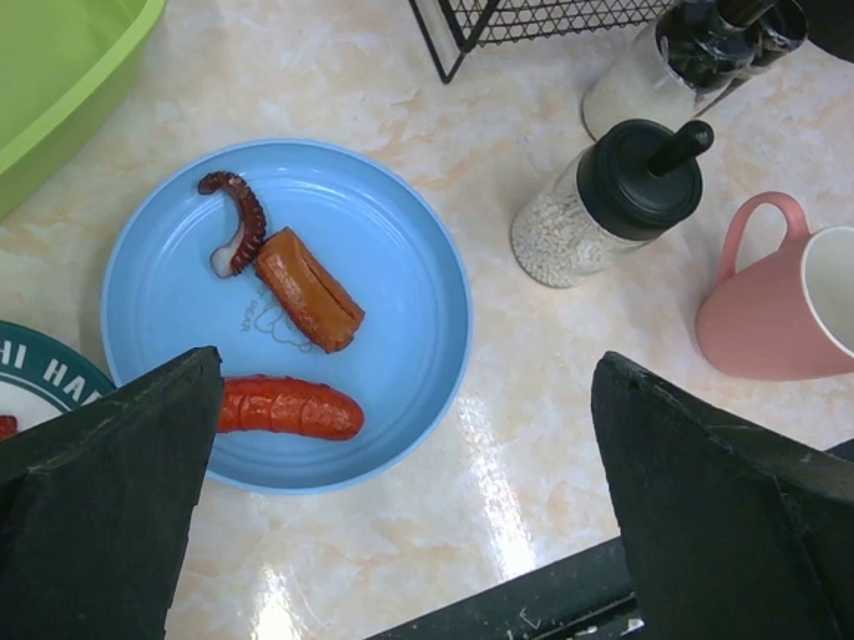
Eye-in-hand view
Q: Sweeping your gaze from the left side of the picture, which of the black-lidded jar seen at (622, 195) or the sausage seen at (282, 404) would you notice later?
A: The black-lidded jar
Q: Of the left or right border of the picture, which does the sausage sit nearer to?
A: Left
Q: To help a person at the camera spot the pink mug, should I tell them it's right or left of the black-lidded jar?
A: Right
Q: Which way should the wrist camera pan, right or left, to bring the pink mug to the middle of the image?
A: Right
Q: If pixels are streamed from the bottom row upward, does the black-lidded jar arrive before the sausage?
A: No
